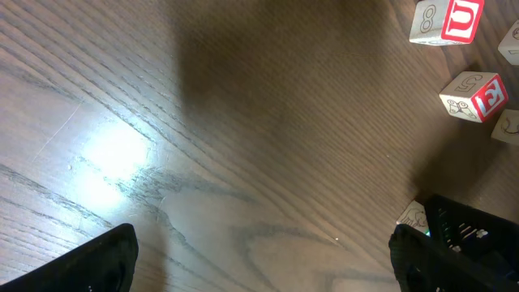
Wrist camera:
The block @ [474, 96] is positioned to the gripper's right.
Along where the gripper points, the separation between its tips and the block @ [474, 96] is 14 centimetres.
